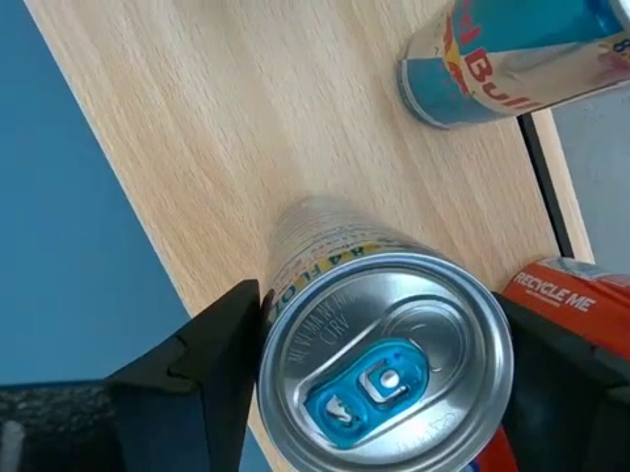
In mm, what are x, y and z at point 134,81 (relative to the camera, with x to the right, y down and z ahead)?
(-81, -70, 195)

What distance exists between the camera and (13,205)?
24.2 centimetres

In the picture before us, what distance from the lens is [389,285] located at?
0.257 feet

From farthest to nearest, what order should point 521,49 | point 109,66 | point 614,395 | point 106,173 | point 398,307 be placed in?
1. point 106,173
2. point 109,66
3. point 521,49
4. point 398,307
5. point 614,395

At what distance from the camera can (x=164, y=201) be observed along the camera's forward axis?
20.4cm

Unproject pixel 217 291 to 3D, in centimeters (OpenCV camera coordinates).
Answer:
(-4.8, 2.7, 21.1)

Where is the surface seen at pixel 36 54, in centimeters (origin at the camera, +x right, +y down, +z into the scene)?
(-14.8, -9.6, 23.1)

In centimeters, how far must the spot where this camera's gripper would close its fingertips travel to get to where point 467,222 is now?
12.8

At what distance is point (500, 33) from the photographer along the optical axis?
0.12 m

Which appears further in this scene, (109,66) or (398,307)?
(109,66)

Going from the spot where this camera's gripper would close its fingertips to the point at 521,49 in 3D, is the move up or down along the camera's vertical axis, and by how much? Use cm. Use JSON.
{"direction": "up", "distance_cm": 6.8}

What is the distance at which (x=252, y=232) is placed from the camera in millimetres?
209

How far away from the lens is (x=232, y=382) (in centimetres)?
8.0

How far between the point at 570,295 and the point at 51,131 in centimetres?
27.5

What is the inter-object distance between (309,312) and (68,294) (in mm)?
224

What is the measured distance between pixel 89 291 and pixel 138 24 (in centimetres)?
15.0

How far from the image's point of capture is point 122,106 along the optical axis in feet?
0.64

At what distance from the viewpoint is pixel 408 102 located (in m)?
0.20

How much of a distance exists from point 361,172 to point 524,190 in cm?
8.7

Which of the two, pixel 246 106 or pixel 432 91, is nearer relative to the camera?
pixel 432 91

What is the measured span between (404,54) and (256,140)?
80 mm

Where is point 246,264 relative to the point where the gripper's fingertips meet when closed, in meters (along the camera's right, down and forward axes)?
(-0.049, -0.005, 0.102)

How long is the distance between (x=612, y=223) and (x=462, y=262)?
3.872 ft

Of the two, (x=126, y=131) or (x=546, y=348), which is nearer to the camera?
(x=546, y=348)

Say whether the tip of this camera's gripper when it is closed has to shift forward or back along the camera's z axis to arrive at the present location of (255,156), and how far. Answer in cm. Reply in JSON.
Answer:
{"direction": "forward", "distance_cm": 9.6}

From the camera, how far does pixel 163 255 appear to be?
0.21 metres

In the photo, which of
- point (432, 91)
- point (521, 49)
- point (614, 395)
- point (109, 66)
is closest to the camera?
point (614, 395)
